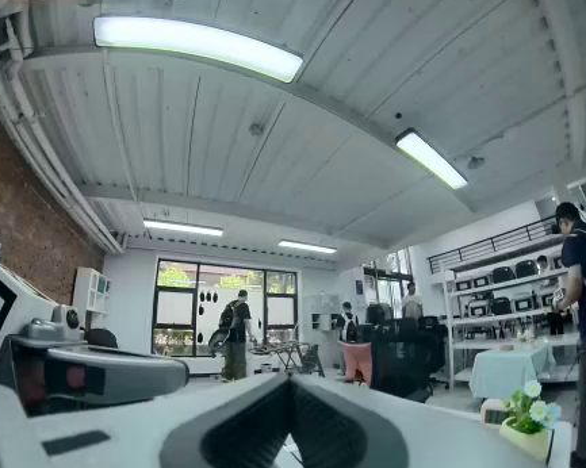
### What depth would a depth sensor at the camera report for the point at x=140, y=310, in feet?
11.3

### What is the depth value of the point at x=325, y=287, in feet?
16.8

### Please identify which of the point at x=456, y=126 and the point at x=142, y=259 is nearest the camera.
point at x=456, y=126

